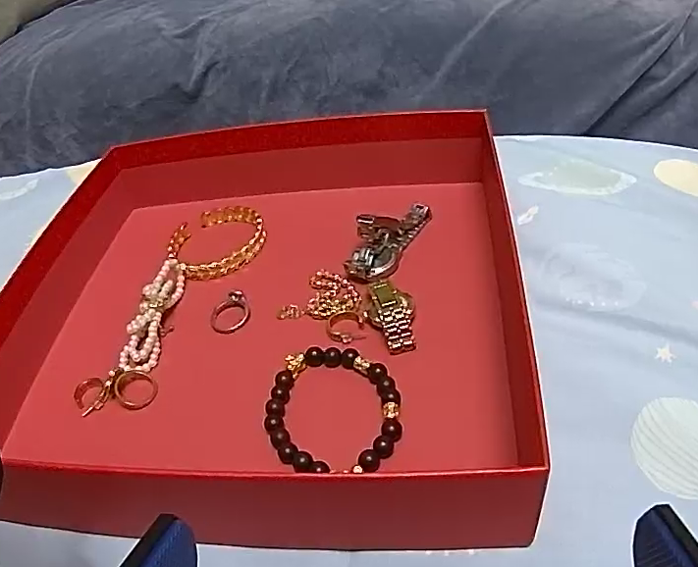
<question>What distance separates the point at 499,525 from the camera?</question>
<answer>0.174 m</answer>
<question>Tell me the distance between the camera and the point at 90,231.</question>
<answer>0.345 m</answer>
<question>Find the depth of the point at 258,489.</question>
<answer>0.170 m</answer>
